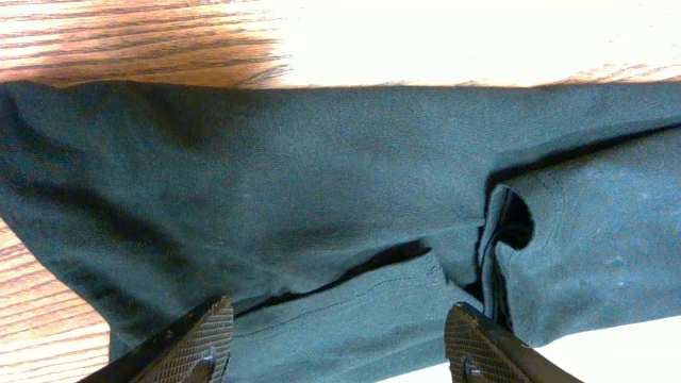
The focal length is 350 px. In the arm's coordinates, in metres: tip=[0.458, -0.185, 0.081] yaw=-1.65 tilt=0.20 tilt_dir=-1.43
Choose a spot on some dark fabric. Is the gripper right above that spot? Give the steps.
Dark fabric: pixel (292, 200)
Spot straight below the gripper: (307, 190)
Error right in the picture ≈ -0.008 m
Error up in the picture ≈ -0.005 m
Picture right, in the arm's axes = (cos(yaw), sin(yaw)) = (cos(-1.65), sin(-1.65)) = (-0.079, -0.997)
Picture up, in the arm's axes = (-sin(yaw), cos(yaw)) = (0.997, -0.079)
Move = error right × picture right + error up × picture up = -0.008 × (-0.079, -0.997) + (-0.005) × (0.997, -0.079) = (-0.004, 0.008) m
Target = tip + move = (0.458, -0.185) + (-0.004, 0.008) = (0.454, -0.177) m
Distance to move = √((-0.004)² + 0.008²) = 0.009 m
Lined up (within 0.02 m)? 0.009 < 0.02, so yes
